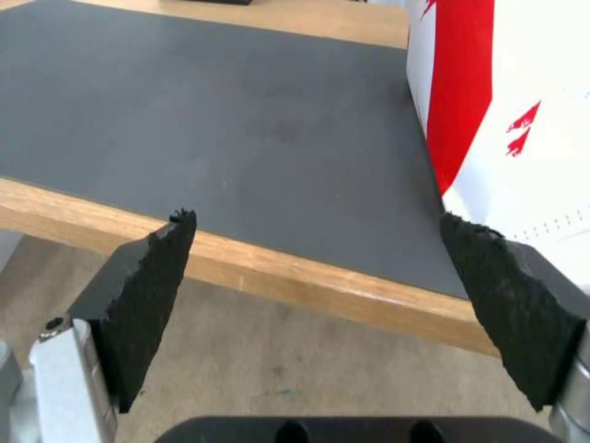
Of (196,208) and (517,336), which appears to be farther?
(196,208)

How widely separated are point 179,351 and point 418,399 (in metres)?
0.781

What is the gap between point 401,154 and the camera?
1.009 feet

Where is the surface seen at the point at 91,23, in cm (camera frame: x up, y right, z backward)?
(26.0, -35.2, -51.4)

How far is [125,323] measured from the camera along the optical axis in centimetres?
8.0

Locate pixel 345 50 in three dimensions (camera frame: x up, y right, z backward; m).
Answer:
(0.211, 0.081, -0.486)

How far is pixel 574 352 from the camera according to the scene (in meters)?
0.075

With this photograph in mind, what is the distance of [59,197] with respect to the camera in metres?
0.246

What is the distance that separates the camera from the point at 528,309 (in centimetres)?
8.5

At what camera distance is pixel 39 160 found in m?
0.273

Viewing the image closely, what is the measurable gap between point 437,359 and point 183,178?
1.032 meters

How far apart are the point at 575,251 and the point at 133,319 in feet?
0.818

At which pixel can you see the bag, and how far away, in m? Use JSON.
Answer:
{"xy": [523, 93], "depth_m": 0.162}

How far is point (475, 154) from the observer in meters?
0.192

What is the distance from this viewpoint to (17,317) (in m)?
1.035

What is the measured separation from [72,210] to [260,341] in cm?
85.9

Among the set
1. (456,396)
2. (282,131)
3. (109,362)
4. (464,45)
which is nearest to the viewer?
(109,362)

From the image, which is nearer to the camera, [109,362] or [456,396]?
[109,362]
